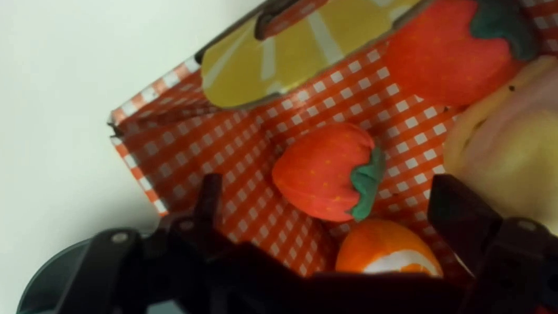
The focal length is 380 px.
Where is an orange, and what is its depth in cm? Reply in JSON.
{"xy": [385, 247], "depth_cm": 19.1}
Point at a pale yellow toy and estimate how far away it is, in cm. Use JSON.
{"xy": [516, 163], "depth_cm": 12.9}
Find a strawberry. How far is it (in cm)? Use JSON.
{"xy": [318, 172], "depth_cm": 17.9}
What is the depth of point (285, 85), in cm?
9.5
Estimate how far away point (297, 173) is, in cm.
18.4
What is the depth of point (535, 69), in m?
0.15
